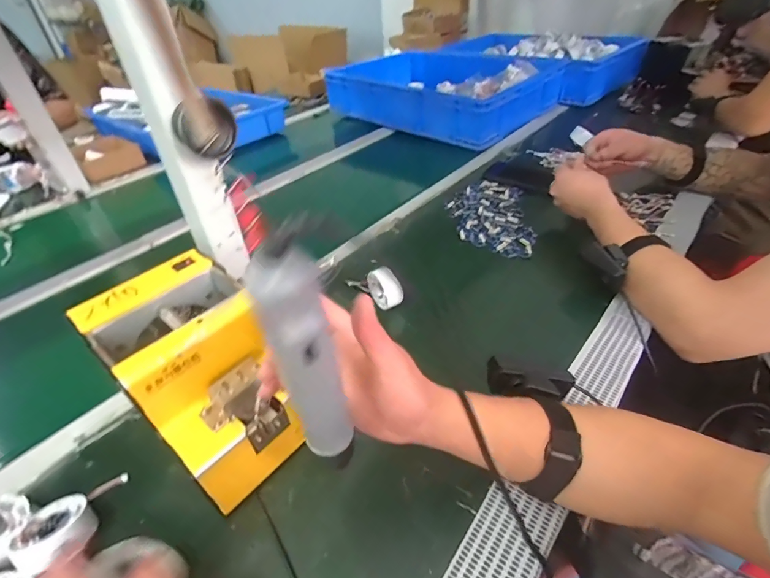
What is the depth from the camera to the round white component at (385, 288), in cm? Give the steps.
Edges: (374, 269), (393, 307)
Actual span across the line of sight ≈ 5.8 cm
Span in pixels = √((393 - 374)² + (307 - 269)²) = 42 px
Focal length ≈ 400 px
Depth = focal length × actual span / span in pixels = 400 × 5.8 / 42 = 55.2 cm
